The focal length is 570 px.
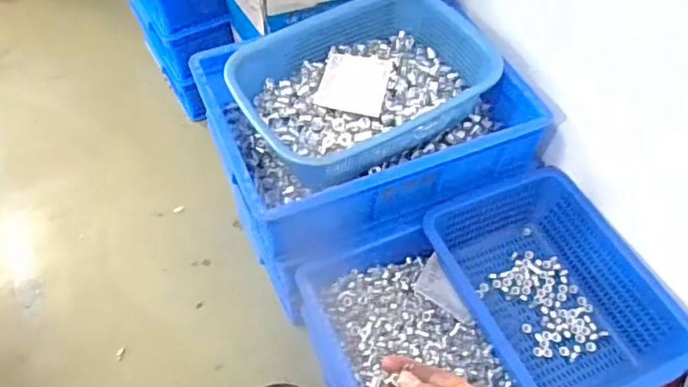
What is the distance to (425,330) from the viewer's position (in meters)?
0.726

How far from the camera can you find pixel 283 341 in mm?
900

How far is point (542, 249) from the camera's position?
828 mm

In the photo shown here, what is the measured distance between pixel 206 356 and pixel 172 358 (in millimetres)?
52

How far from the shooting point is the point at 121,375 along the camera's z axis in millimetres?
846

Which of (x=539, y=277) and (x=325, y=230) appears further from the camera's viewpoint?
(x=539, y=277)

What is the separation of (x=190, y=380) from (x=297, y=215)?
37.3cm

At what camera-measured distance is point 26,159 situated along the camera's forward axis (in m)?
1.103

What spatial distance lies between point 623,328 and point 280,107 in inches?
21.42

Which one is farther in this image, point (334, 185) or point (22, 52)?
point (22, 52)

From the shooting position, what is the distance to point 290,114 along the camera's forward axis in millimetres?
786

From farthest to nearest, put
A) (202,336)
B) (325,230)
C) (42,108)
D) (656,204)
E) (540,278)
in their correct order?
1. (42,108)
2. (656,204)
3. (202,336)
4. (540,278)
5. (325,230)

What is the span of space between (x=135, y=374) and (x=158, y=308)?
0.353 ft

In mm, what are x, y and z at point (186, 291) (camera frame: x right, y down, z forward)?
(-261, 163, 929)

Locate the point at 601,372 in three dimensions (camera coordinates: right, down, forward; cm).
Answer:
(33.3, 23.2, 73.3)

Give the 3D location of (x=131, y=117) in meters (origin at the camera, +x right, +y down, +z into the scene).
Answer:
(-0.442, -0.157, 1.173)

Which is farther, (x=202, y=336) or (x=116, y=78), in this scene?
(x=116, y=78)

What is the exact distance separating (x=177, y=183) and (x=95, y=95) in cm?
32.2

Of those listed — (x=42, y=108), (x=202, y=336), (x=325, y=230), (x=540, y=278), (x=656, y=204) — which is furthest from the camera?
(x=42, y=108)

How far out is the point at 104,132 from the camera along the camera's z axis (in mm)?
1151

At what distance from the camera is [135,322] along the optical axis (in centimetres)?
89.0

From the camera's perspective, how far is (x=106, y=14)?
1340 mm

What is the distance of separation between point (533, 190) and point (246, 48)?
1.506 feet
